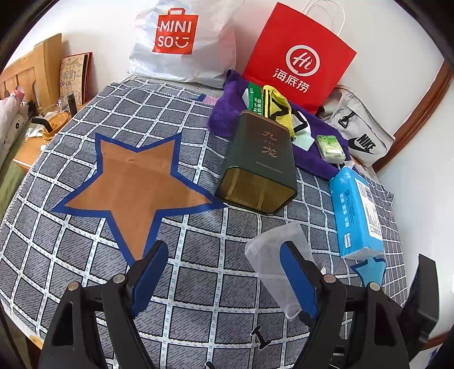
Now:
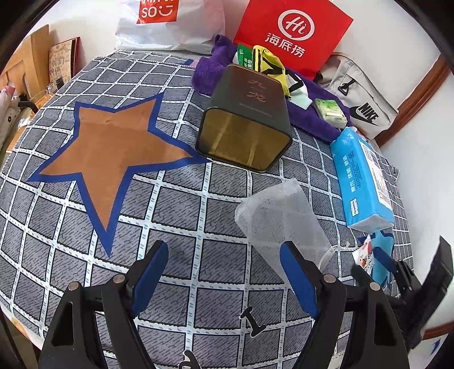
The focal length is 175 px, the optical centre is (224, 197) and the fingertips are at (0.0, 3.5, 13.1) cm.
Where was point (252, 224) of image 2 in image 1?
[261, 261]
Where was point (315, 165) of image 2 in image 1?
[314, 203]
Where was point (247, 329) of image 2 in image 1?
[256, 344]
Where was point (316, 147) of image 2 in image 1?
[316, 186]
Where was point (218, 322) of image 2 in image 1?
[234, 338]
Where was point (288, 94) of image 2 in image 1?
[293, 135]
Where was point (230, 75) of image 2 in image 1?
[245, 126]
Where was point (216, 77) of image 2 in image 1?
[230, 121]
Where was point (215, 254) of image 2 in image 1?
[232, 285]
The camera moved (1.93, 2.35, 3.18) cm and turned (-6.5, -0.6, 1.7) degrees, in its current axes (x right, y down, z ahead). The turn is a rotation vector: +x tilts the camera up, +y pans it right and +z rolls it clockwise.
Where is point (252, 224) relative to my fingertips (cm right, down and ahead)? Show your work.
In image 1: (261, 261)
Lens distortion: too large to triangulate
Depth by eye ≈ 15.6 cm
Right of the camera = (x - centre x) · depth / focal length = (252 - 224) · 15.6 / 175 = 2.5 cm
Down from the camera = (y - centre y) · depth / focal length = (224 - 197) · 15.6 / 175 = 2.4 cm
From the fingertips = (right, down, depth) - fingertips = (2.5, 2.4, 15.6) - (0.0, 3.5, 13.1) = (2.5, -1.1, 2.5) cm
If I closed now, would that point be between the fingertips? no
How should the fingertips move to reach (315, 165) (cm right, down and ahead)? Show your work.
In image 1: (314, 203)
Lens distortion: too large to triangulate
Depth by eye ≈ 23.1 cm
Right of the camera ≈ 13.5 cm
Down from the camera ≈ -4.8 cm
From the fingertips = (right, down, depth) - fingertips = (13.5, -4.8, 23.1) - (0.0, 3.5, 13.1) = (13.5, -8.3, 10.0) cm
If I closed now, would that point be between the fingertips? no
